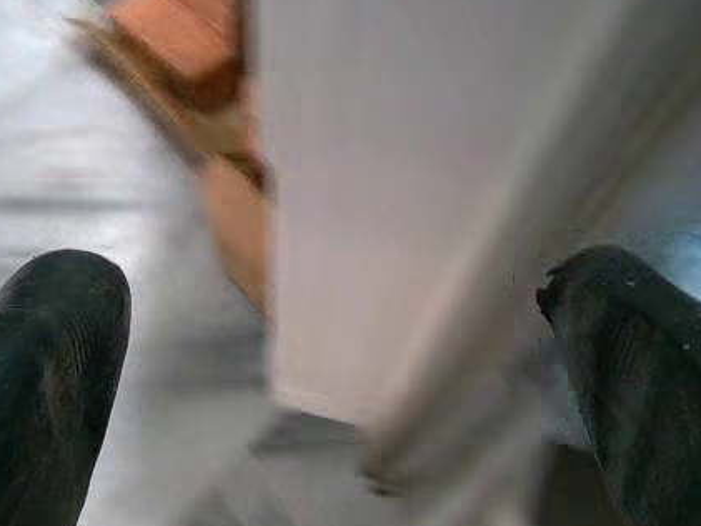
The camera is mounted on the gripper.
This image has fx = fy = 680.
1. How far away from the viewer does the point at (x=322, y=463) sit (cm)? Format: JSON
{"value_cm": 81.0}
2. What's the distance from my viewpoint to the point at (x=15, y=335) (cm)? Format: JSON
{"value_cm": 7.0}
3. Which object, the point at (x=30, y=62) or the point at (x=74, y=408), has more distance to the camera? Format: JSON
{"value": "point at (x=30, y=62)"}
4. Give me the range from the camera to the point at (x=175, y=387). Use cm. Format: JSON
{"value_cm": 83.0}
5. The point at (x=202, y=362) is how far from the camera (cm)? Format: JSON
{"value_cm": 84.5}
